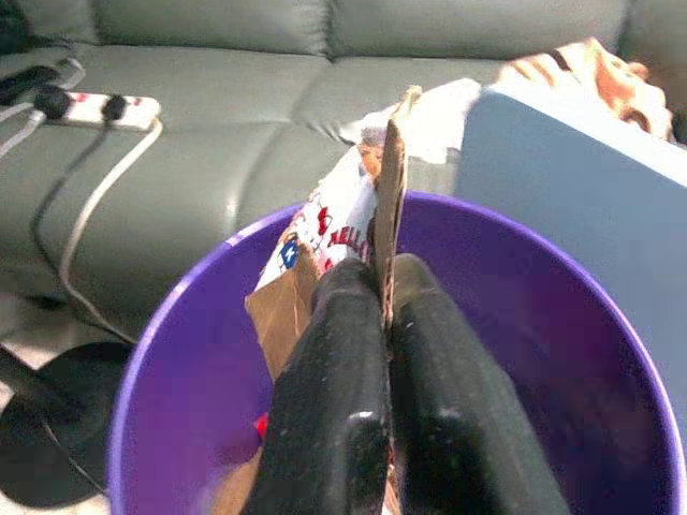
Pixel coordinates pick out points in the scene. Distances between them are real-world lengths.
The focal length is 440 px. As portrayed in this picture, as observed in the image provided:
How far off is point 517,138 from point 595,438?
197mm

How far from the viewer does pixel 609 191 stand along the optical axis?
0.866 ft

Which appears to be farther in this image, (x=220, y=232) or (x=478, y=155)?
(x=220, y=232)

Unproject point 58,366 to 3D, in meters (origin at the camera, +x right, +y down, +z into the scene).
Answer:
(-0.580, 0.236, 0.887)

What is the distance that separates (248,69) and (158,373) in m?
0.703

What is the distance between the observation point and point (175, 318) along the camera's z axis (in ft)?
0.888

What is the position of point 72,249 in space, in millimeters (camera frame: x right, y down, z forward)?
(-373, -2, 600)

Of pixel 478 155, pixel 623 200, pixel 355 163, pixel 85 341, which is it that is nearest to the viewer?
pixel 355 163

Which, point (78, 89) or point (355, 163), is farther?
point (78, 89)

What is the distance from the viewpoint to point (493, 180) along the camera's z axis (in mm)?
342

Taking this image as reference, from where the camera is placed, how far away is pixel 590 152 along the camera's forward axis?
0.266 m

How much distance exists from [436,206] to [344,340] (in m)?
0.256

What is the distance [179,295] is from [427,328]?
0.236 meters

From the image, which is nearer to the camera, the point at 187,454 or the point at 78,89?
the point at 187,454

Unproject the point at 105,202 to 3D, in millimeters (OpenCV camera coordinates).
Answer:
(-319, -65, 585)

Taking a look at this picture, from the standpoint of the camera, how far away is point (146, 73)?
0.818m

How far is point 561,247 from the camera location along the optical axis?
1.005 feet

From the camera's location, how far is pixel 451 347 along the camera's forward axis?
0.062m

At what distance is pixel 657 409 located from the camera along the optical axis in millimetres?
209

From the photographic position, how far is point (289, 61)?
852mm

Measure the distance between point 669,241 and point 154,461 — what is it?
12.36 inches

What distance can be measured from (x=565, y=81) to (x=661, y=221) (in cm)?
48.1

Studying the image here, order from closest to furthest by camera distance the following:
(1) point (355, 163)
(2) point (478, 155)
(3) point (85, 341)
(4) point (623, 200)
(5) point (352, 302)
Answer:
(5) point (352, 302) < (1) point (355, 163) < (4) point (623, 200) < (2) point (478, 155) < (3) point (85, 341)
